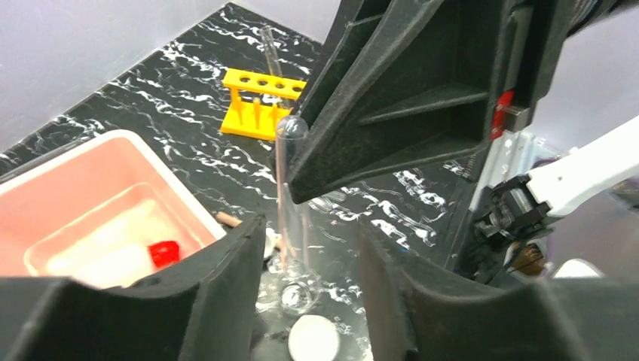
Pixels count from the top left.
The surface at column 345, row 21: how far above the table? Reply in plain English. It's 16.7 in up.
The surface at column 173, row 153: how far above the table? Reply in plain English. Its height is 0.0 in.
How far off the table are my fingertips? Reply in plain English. The drop is 14.1 in.
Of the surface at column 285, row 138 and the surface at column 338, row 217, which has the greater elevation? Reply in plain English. The surface at column 285, row 138 is higher.
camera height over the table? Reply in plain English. It's 19.4 in up.
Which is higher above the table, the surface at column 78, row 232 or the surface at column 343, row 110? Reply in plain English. It's the surface at column 343, row 110.
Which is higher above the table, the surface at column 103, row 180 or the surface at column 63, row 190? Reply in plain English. The surface at column 63, row 190 is higher.
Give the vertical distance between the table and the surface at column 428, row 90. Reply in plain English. Its height is 16.3 in.
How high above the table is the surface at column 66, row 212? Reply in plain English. It's 2.7 in up.
